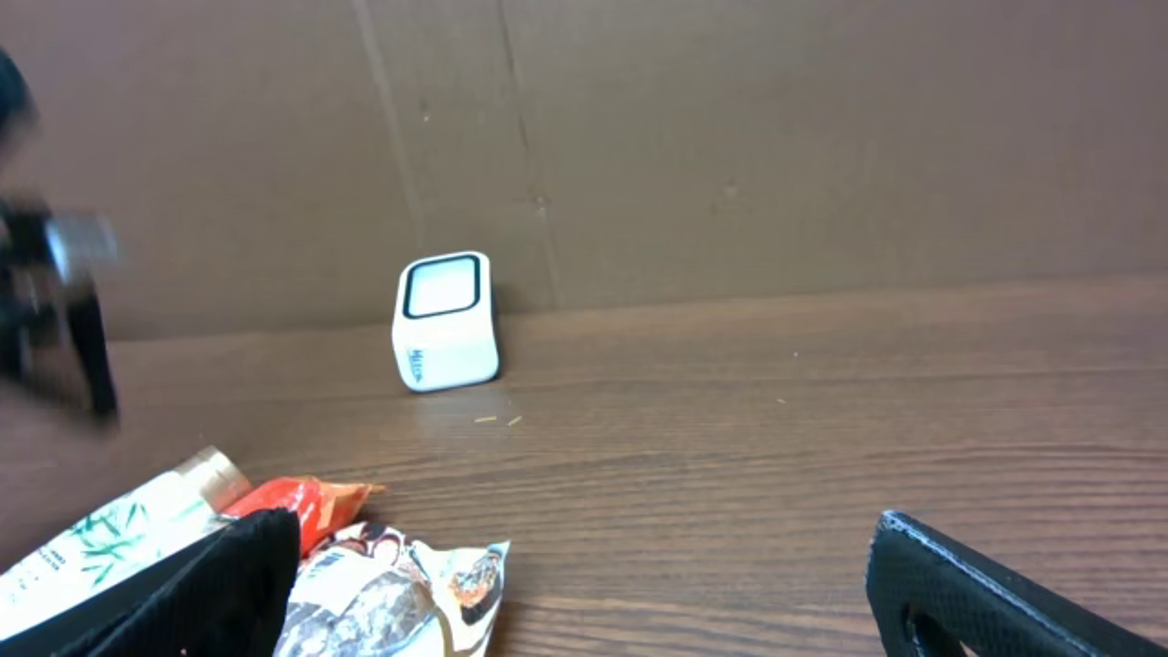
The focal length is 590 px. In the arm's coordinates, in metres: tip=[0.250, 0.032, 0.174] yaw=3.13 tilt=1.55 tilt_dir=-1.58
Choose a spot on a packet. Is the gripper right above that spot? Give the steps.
Packet: pixel (325, 502)
Going straight down, the gripper lands: below the image
Error right in the image ~ -0.180 m
Error up in the image ~ 0.203 m
Image right, in the arm's axes = (cos(yaw), sin(yaw)) = (cos(3.13), sin(3.13)) = (-1.000, 0.012)
Image up, in the arm's axes = (-sin(yaw), cos(yaw)) = (-0.012, -1.000)
Move = error right * image right + error up * image up = -0.180 * (-1.000, 0.012) + 0.203 * (-0.012, -1.000) = (0.178, -0.205) m
Goal = tip + move = (0.250, 0.032) + (0.178, -0.205) = (0.428, -0.173) m
Length of the move = sqrt(0.178**2 + (-0.205)**2) = 0.271 m
Lined up (within 0.02 m)? 0.271 >= 0.02, so no
